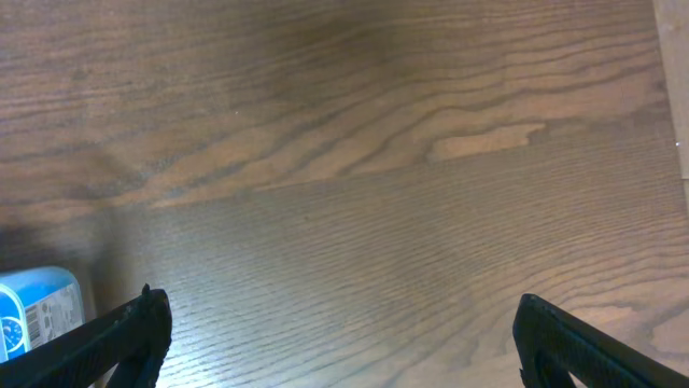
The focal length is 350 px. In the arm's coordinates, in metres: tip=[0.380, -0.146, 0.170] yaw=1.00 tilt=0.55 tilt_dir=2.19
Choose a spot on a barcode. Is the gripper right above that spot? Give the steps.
Barcode: at (32, 312)
Going straight down, the gripper lands at: (289, 255)
Error right in the image ≈ -0.147 m
Error up in the image ≈ -0.025 m
Image right, in the arm's axes = (cos(yaw), sin(yaw)) = (cos(1.00), sin(1.00)) = (0.540, 0.841)
Image up, in the arm's axes = (-sin(yaw), cos(yaw)) = (-0.841, 0.540)
Move = error right × image right + error up × image up = -0.147 × (0.540, 0.841) + (-0.025) × (-0.841, 0.540) = (-0.058, -0.137) m
Goal = tip + move = (0.380, -0.146) + (-0.058, -0.137) = (0.322, -0.283) m
Length of the move = √((-0.058)² + (-0.137)²) = 0.149 m
Lined up (within 0.02 m)? 0.149 ≥ 0.02, so no
